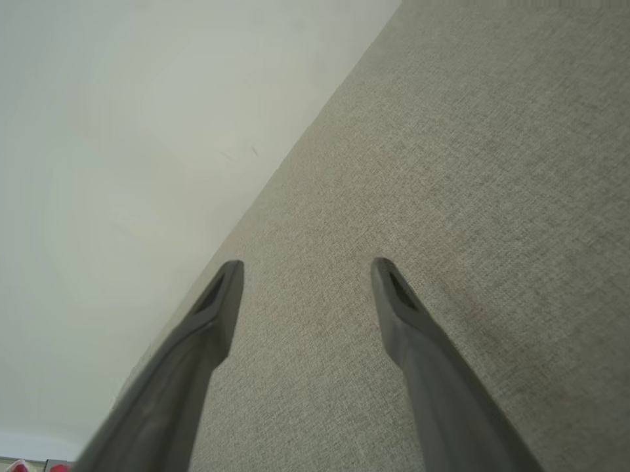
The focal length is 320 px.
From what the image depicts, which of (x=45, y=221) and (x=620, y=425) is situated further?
(x=45, y=221)

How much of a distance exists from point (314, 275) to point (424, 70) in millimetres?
163

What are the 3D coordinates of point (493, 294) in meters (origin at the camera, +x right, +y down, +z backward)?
(0.074, 0.024, -0.130)

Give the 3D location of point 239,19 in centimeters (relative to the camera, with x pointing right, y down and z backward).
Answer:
(-10.3, -29.8, -46.6)

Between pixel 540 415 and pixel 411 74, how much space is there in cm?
22.7

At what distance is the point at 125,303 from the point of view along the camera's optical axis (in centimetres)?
68.9

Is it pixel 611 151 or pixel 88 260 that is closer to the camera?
pixel 611 151

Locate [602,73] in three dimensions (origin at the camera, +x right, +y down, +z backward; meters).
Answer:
(0.121, -0.069, -0.134)

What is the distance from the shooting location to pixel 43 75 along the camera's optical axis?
45.5 centimetres

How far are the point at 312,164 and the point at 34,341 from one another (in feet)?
2.63

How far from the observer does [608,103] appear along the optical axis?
0.418 feet

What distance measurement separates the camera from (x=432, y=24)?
25.7 centimetres

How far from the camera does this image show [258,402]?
0.21 metres

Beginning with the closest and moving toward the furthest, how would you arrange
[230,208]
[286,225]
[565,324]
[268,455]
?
[565,324], [268,455], [286,225], [230,208]

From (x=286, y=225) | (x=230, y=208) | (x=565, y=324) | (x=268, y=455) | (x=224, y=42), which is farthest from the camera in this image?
(x=230, y=208)

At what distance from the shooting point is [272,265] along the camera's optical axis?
0.889 feet

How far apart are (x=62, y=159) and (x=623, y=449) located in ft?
2.25

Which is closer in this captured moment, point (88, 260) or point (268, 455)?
point (268, 455)

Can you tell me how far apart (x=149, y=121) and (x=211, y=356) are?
0.53m

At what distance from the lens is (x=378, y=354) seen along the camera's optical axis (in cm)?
15.7

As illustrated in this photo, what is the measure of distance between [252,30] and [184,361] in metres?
0.52

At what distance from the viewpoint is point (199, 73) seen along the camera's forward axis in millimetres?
494

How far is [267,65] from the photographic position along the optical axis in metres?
0.50
